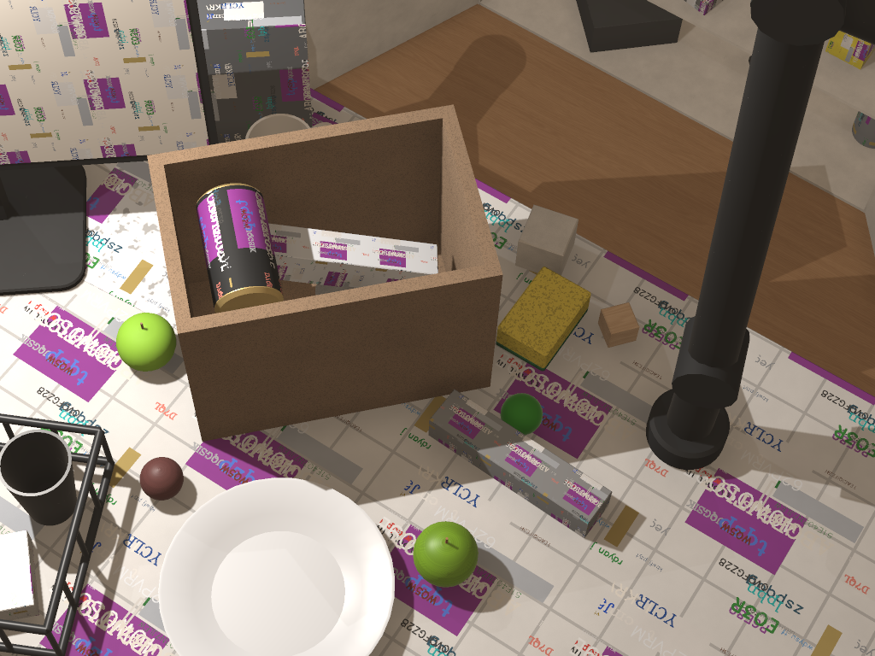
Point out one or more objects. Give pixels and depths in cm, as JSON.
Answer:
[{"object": "ball", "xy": [522, 412], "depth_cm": 163.1}]

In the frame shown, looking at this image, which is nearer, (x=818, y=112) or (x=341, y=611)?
(x=341, y=611)

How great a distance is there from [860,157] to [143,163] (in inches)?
62.47

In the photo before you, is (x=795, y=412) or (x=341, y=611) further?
(x=795, y=412)

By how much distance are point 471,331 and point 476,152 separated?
4.632 ft

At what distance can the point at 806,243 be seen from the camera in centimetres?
287.4

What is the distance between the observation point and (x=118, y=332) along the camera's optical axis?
1665 mm

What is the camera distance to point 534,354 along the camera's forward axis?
66.21 inches

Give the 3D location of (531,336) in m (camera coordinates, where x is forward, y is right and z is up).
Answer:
(1.681, 0.096, -0.008)

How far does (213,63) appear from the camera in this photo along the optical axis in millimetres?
1716

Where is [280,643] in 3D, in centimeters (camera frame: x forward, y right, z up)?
(154.4, -14.8, -29.8)

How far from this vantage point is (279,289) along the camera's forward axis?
60.53 inches

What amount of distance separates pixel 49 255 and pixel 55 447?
267 mm

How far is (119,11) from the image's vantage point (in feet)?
4.867

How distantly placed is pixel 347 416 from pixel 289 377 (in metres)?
0.116

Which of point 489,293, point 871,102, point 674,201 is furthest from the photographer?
point 674,201

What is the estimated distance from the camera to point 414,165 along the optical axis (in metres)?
1.646

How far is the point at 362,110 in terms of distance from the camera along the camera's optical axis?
9.827 feet
